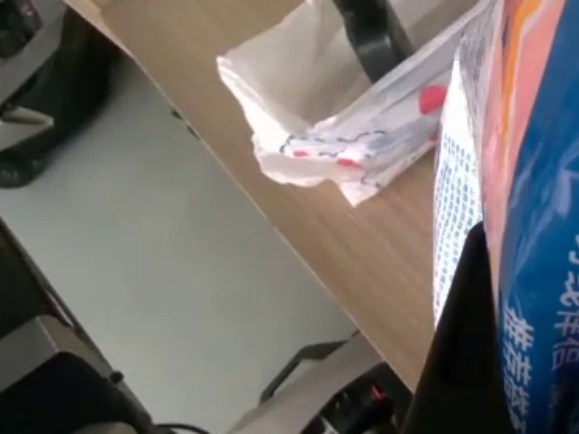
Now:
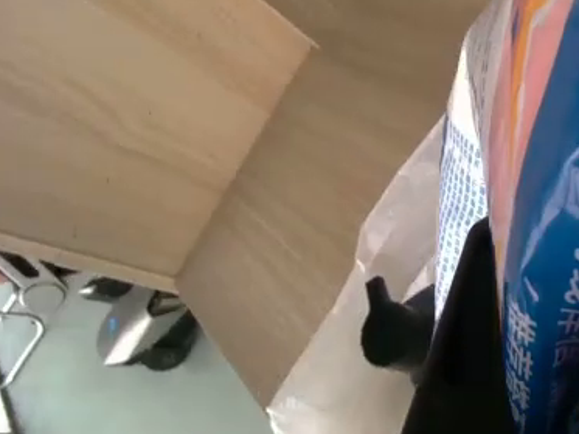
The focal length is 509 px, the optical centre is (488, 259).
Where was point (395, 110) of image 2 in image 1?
out of view
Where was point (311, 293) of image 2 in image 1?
[250, 36]
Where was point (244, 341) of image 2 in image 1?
[175, 65]
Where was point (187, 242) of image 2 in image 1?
out of view
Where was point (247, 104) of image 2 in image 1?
out of view
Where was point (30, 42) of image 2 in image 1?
out of view
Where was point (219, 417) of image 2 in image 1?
[62, 248]
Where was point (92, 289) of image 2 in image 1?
out of view
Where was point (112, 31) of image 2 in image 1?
out of view
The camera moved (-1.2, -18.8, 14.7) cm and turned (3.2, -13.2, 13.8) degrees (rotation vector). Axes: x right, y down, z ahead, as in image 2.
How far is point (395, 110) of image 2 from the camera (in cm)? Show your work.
Same point in image 1: out of view, so can't triangulate
Depth ≈ 47.9 cm
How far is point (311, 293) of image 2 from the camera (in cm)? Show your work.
Same point in image 1: (250, 36)
Lens distortion: small
Corrected for the turn = (250, 36) rotated by (-3.2, 13.2, -13.8) degrees = (346, 129)
Disparity in y = 129 − 293 = -164 px
Pixels from centre = 129 − 259 = -130 px
Depth = (focal length × move down − pixels from centre × move ahead) ÷ disparity = (509 × (-18.8) − (-130) × 14.7) ÷ (-164) = (-9569.2 − (-1911)) ÷ (-164) = -7658.2 ÷ (-164) = 46.7 cm
